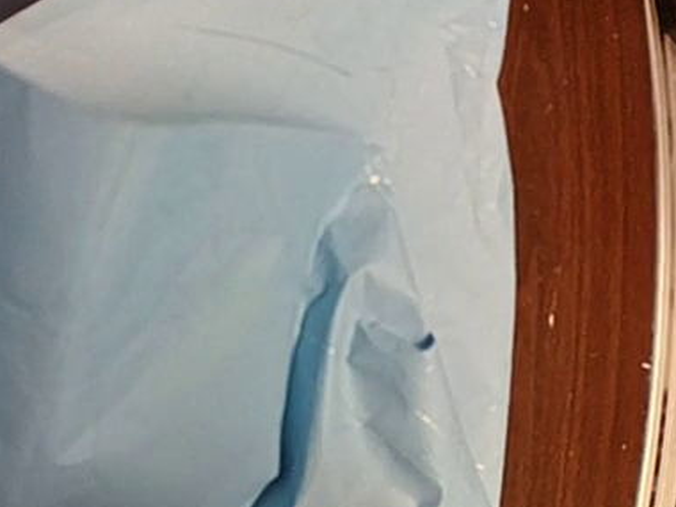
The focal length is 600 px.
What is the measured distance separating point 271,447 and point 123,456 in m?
0.027

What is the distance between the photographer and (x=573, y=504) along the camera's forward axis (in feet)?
0.547

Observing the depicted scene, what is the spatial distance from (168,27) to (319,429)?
0.077 meters

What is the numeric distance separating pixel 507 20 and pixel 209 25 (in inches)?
4.25

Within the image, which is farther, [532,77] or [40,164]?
[532,77]

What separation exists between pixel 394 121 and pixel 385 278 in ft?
0.122

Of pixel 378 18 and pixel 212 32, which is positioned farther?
pixel 378 18

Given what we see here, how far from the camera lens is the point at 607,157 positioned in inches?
7.80

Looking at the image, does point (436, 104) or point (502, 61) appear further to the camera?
point (502, 61)

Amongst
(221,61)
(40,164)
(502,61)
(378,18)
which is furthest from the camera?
(502,61)

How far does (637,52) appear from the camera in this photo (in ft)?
0.757

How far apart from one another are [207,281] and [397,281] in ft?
0.129

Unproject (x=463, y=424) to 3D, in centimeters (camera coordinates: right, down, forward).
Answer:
(3.0, 4.0, 13.6)

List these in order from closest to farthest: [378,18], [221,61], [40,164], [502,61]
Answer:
[40,164] → [221,61] → [378,18] → [502,61]

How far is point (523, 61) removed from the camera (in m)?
0.174

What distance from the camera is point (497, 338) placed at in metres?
0.148

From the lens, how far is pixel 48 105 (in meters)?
0.084

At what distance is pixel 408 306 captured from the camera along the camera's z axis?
11.9cm

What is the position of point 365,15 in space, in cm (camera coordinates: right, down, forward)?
(0.6, -5.4, 12.8)

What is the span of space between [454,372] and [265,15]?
89 mm

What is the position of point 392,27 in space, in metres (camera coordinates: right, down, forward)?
(0.013, -0.053, 0.134)

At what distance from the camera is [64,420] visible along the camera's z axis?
0.270ft

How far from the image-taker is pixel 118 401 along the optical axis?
0.088m
